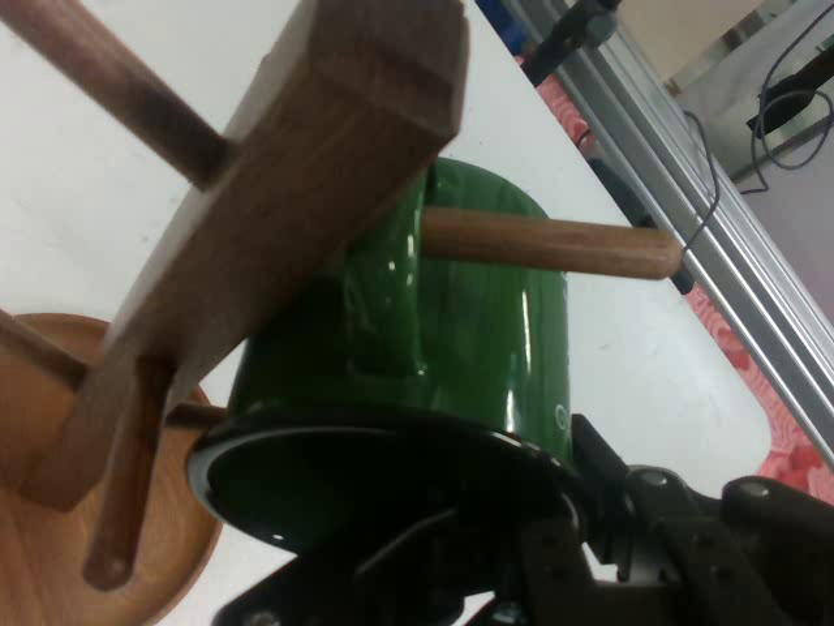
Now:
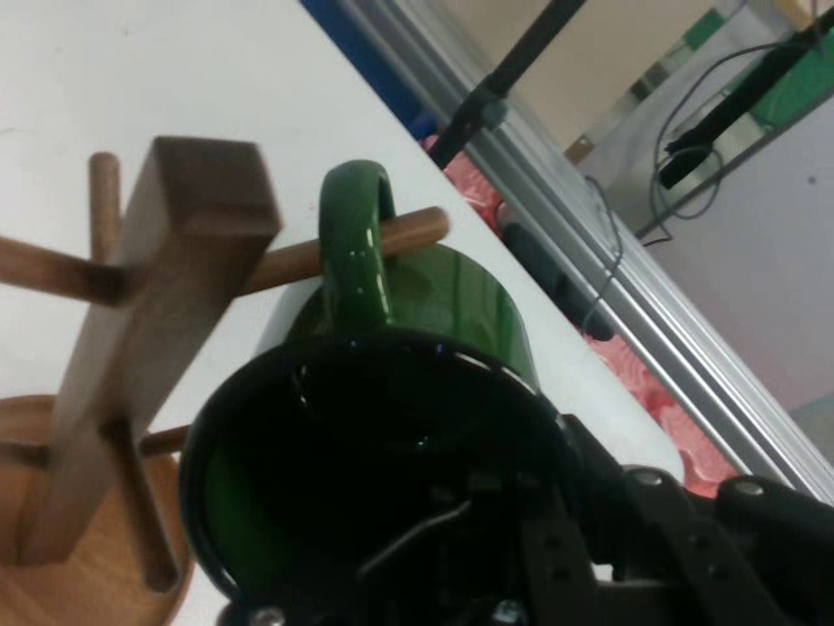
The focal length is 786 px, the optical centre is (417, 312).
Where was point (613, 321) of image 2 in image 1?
[700, 275]
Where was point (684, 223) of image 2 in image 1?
[784, 174]
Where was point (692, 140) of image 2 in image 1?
[796, 85]
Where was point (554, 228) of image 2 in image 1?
[645, 167]
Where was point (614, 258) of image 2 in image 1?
[709, 205]
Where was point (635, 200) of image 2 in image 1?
[730, 144]
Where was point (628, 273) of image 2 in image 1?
[723, 222]
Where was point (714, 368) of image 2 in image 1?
[805, 333]
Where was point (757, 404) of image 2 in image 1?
out of view
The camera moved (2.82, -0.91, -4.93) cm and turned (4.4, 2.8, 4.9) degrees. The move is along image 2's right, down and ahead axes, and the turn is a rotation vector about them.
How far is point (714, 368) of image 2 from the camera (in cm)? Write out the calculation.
Same point in image 1: (805, 333)
Lens distortion: small
Without the rotation = (805, 333) rotated by (-4.4, -2.8, -4.9) degrees = (762, 361)
Parallax in x = 762 − 714 = 48 px
Pixels from centre = 762 − 417 = 345 px
Depth = (focal length × move right − pixels from centre × move ahead) / parallax = (786 × 2.82 − 345 × (-4.93)) / 48 = (2216.52 − (-1700.85)) / 48 = 3917.37 / 48 = 81.6 cm
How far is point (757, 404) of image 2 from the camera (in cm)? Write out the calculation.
Same point in image 1: out of view, so can't triangulate
Estimated depth ≈ 83.8 cm
